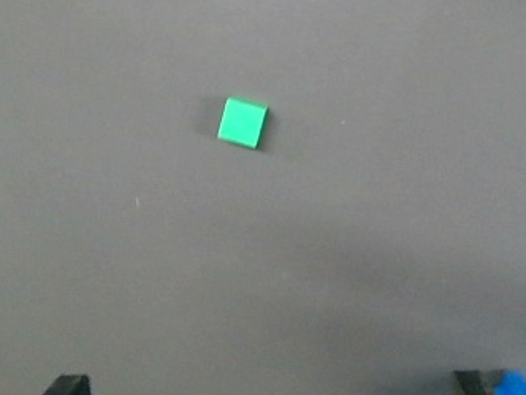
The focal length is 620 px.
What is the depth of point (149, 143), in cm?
58.2
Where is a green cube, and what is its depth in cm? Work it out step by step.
Pixel: (241, 122)
Opposite edges: (237, 143), (248, 100)
Size in pixels = sqrt((248 - 237)^2 + (143 - 100)^2) = 44 px
Real size: about 4.1 cm
Distance from the camera = focal length * real size / size in pixels = 620 * 4.1 / 44 = 57.8 cm
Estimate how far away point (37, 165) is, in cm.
58.6
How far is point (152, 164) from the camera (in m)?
0.59
